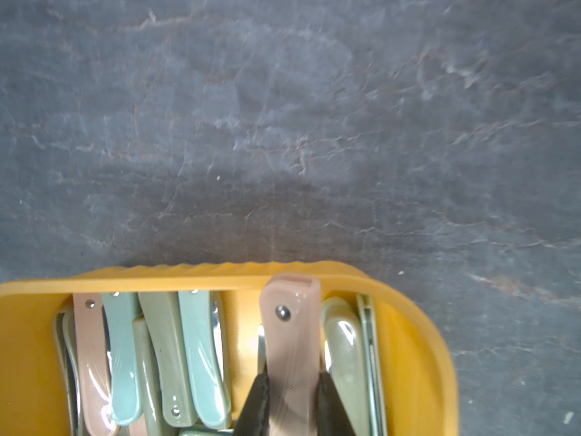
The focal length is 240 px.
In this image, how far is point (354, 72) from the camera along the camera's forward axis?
0.15 meters

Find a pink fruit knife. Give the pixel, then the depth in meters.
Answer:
[290, 328], 0.083 meters

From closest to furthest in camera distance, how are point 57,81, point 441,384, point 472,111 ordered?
point 441,384 → point 472,111 → point 57,81

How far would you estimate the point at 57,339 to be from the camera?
0.539ft

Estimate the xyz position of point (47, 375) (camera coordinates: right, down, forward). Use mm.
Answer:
(-158, 96, 161)

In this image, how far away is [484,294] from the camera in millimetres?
159

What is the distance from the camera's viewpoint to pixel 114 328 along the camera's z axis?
0.16 metres

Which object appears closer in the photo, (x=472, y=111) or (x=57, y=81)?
(x=472, y=111)

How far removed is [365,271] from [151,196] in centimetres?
15.6

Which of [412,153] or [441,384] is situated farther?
[412,153]

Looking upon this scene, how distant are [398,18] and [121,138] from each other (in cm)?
19.5

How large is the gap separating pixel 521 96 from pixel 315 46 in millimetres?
128

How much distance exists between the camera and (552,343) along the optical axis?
0.16m

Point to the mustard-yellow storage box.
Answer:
(177, 277)

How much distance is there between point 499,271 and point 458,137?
0.09m

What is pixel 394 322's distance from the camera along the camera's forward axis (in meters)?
0.14

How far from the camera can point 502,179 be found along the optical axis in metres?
0.15

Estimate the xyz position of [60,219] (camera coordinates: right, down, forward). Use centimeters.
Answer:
(-17.1, 0.1, 18.3)

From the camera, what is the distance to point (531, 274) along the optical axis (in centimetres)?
15.5
